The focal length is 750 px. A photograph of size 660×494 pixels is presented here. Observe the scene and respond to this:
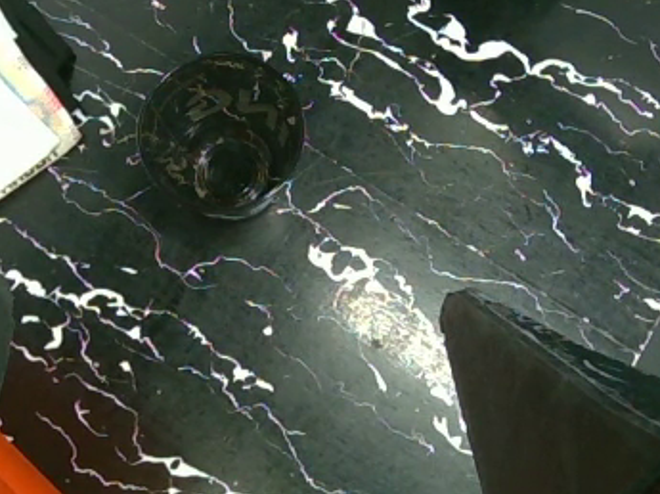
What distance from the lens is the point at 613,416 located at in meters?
0.09

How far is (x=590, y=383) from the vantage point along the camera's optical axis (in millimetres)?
99

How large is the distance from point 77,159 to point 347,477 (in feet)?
0.86

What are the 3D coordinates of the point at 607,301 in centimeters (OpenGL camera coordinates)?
(16.9, -3.3, -48.3)

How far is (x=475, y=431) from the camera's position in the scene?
13.9 centimetres

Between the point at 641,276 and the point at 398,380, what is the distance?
0.16m

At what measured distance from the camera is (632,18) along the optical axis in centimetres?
51.4

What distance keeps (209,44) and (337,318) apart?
0.657 feet

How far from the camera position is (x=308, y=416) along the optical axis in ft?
1.50

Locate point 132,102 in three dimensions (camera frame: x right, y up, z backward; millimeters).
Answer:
(-131, 96, -481)

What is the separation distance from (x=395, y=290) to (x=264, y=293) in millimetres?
81

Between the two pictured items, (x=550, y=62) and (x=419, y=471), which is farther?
(x=550, y=62)

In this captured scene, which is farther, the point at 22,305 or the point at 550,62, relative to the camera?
the point at 550,62

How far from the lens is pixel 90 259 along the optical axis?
463 millimetres

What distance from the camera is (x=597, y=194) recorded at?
0.49 m

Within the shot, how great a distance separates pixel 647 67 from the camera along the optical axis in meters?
0.51

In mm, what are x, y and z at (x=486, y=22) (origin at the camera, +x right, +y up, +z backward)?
(104, 151, -507)

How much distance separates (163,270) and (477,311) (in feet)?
1.16

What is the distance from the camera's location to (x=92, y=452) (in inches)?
17.52

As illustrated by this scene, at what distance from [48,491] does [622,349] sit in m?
0.35
